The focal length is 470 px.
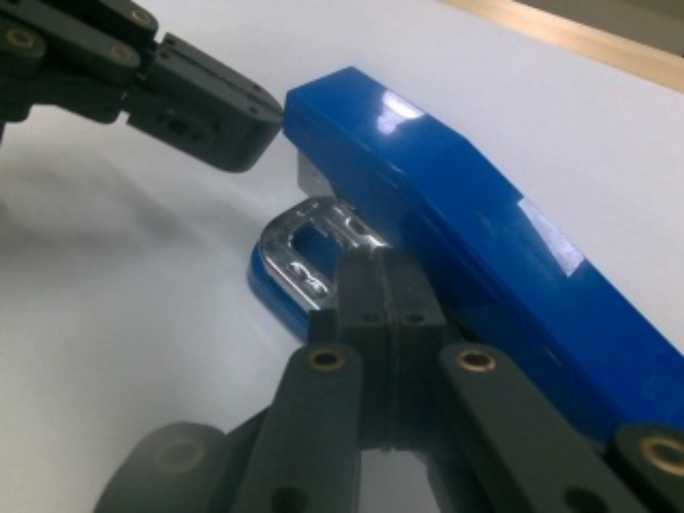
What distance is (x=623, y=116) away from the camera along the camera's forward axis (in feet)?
0.72

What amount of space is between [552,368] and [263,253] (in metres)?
0.08

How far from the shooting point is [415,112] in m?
0.11

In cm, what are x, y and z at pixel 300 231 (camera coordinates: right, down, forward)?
(-1.2, -0.7, 13.9)

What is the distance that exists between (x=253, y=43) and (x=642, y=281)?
0.22 meters

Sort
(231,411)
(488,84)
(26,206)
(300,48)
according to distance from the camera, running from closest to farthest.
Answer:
(231,411), (26,206), (488,84), (300,48)

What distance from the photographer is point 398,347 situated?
0.07 m

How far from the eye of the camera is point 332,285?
11.9 cm

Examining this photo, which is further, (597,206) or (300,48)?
(300,48)

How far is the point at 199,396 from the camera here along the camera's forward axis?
123 mm

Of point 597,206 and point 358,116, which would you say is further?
point 597,206

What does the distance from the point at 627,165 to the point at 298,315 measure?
6.09 inches

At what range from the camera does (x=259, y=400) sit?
12.2cm

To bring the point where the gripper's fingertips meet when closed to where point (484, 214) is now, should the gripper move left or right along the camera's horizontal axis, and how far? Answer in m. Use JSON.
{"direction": "right", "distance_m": 0.023}

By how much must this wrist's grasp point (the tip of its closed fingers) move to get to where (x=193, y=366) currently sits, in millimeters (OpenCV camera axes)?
(-48, 24, 16)

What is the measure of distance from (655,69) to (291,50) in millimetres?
231

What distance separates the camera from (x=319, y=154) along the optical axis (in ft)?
0.37

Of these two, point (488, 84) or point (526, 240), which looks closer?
point (526, 240)

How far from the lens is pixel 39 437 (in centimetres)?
11.4

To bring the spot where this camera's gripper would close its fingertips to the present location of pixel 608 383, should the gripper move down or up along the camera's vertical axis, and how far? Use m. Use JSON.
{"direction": "down", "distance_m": 0.017}

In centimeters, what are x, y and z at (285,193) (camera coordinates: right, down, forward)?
(-2.2, -2.4, 17.7)

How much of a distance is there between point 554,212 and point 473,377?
0.13 metres

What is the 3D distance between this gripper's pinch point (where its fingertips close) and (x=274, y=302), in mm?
36

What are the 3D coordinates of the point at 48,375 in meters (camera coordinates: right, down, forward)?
(-0.081, 0.033, 0.125)

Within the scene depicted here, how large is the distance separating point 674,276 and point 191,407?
15.6cm

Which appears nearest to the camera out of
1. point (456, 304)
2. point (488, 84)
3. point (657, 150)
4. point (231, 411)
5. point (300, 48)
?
point (456, 304)

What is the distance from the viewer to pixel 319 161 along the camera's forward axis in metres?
0.11
